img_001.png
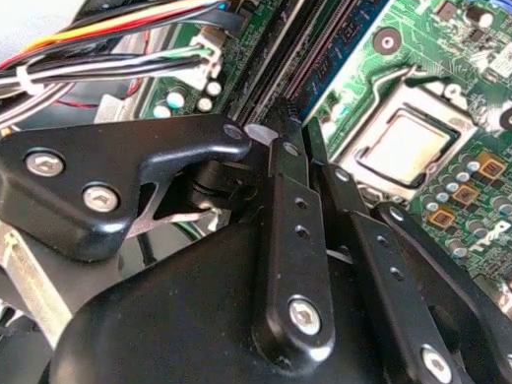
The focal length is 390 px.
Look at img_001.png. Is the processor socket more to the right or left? right
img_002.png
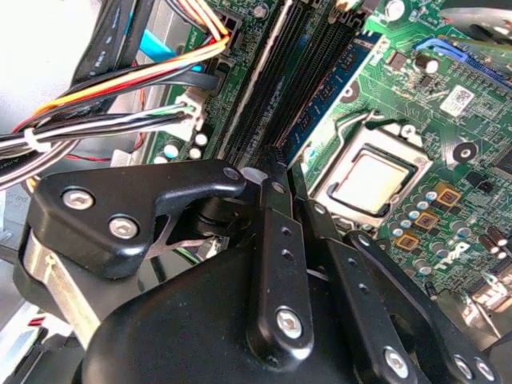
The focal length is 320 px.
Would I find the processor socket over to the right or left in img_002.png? right
